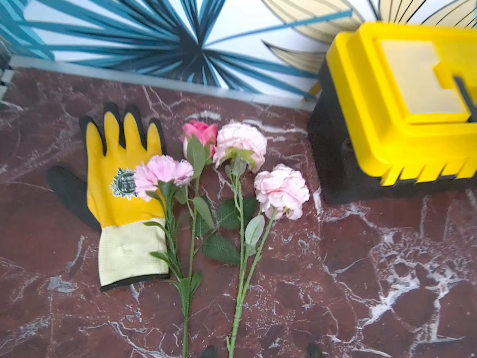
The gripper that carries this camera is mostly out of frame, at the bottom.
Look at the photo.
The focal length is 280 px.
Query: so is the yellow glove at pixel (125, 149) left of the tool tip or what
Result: yes
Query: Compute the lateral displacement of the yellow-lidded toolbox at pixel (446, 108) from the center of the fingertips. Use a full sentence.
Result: The side-to-side move that centers the gripper on the yellow-lidded toolbox at pixel (446, 108) is 7.7 in to the right.
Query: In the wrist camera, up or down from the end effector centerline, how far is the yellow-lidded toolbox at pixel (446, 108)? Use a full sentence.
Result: Viewed through the wrist-mounted camera, the yellow-lidded toolbox at pixel (446, 108) is displaced vertically from the gripper's boresight by 1.4 in up.
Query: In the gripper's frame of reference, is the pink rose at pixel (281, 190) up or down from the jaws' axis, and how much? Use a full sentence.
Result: In the end effector's frame, the vertical correction needed to align with the pink rose at pixel (281, 190) is 2.7 in down.
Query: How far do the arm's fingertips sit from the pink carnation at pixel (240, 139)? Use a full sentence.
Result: The gap from the gripper tips to the pink carnation at pixel (240, 139) is around 11.7 in.
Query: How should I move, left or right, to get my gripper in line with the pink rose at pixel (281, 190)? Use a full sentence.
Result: To bring the tool in line with the pink rose at pixel (281, 190), nudge it right.
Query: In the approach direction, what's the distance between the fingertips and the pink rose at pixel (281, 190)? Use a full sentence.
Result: Ignoring sideways offset, the pink rose at pixel (281, 190) is ahead of the fingertips along the gripper's axis by 10.7 in.
